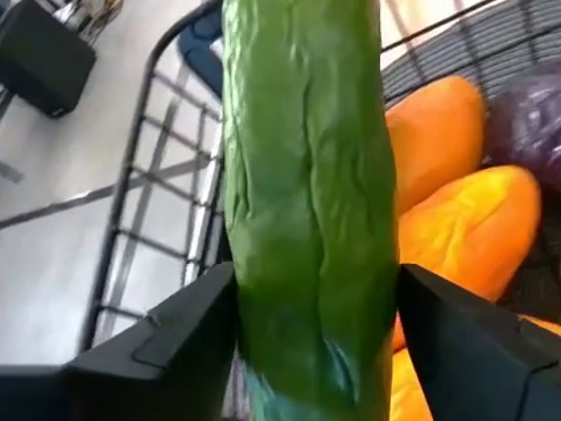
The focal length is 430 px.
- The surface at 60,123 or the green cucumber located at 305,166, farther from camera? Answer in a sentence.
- Looking at the surface at 60,123 and the green cucumber located at 305,166, the one further back is the surface at 60,123.
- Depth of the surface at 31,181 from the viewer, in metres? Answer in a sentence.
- The distance from the camera to the surface at 31,181 is 2.58 m.
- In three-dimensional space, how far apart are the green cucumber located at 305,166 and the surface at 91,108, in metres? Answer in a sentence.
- The Euclidean distance from the green cucumber located at 305,166 to the surface at 91,108 measures 2.86 m.
